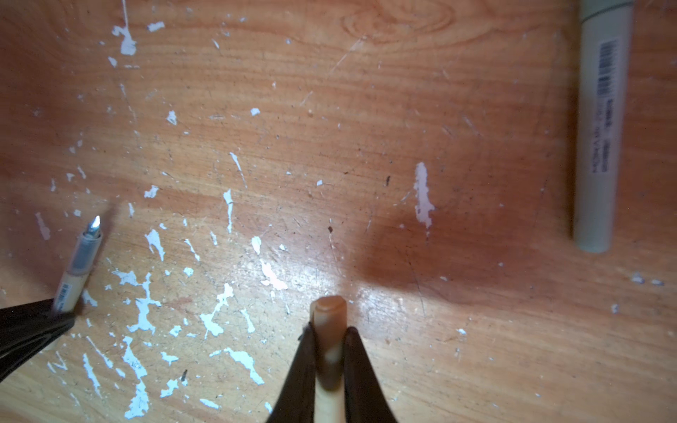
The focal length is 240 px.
Where along the depth axis is the spot at pixel (x=148, y=363), counting from the camera?
Options: 3.1 inches | 1.4 inches | 14.5 inches | 6.7 inches
=> 6.7 inches
Depth check: which is nearer the camera, the beige pen cap near (x=328, y=311) or the spot at pixel (x=352, y=75)?
Options: the spot at pixel (x=352, y=75) | the beige pen cap near (x=328, y=311)
=> the beige pen cap near (x=328, y=311)
what's the real distance the beige pen cap near (x=328, y=311) to the spot at pixel (x=352, y=75)
Options: 3.7 inches | 6.7 inches
=> 3.7 inches
The spot at pixel (x=468, y=151) or the spot at pixel (x=62, y=23): which one is nearer the camera?
Options: the spot at pixel (x=62, y=23) | the spot at pixel (x=468, y=151)
=> the spot at pixel (x=468, y=151)
Depth reading at the pale green pen near (x=600, y=128)?
Options: 3.3 inches | 6.0 inches
=> 3.3 inches
Depth reading at the spot at pixel (x=83, y=178)?
Options: 2.9 inches | 6.0 inches
=> 6.0 inches
Camera distance of the spot at pixel (x=220, y=169)?
Options: 2.9 inches | 5.1 inches
=> 5.1 inches
